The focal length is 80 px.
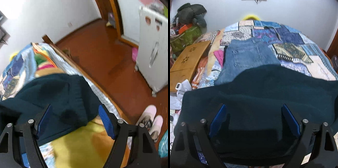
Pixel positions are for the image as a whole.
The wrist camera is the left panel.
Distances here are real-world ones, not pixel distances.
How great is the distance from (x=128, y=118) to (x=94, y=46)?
0.993m

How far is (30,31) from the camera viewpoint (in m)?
0.945

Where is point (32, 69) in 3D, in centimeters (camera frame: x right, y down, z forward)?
(-22.7, -6.7, 29.8)

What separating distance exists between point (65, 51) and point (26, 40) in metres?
0.923

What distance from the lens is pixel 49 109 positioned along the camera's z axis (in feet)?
0.303

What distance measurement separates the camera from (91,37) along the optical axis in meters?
1.223

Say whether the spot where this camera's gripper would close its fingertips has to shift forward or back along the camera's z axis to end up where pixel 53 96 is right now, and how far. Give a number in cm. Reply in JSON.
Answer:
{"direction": "forward", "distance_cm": 3.5}

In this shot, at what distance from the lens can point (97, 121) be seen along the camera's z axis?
157 millimetres

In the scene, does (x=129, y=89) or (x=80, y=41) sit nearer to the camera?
(x=129, y=89)

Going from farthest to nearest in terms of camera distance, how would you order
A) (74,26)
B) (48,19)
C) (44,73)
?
1. (74,26)
2. (48,19)
3. (44,73)

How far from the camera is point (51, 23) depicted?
1095 millimetres

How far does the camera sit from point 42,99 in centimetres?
15.3

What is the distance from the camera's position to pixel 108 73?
80.5 centimetres

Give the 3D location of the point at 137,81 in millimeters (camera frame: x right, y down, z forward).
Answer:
(529, -29, 662)

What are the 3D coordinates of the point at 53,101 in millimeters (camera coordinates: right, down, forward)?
(-63, 37, 157)

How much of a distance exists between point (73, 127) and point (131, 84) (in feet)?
2.394

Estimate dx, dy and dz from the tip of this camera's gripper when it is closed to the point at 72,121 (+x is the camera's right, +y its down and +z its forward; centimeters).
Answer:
(-0.7, 2.9, 0.6)

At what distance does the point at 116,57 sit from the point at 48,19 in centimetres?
134.0

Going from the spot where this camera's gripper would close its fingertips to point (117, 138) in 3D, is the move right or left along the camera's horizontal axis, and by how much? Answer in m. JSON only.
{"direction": "right", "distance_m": 0.043}

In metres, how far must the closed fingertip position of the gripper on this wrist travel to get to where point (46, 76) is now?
0.121

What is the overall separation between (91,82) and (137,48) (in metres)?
0.914

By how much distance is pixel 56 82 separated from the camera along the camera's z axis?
0.175 m

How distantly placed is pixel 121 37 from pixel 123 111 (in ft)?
3.083

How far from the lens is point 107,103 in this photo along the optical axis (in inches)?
10.29

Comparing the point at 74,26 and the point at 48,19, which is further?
the point at 74,26

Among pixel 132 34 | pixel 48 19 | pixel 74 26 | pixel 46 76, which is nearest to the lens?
pixel 46 76

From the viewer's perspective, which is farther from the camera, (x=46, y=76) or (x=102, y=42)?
(x=102, y=42)
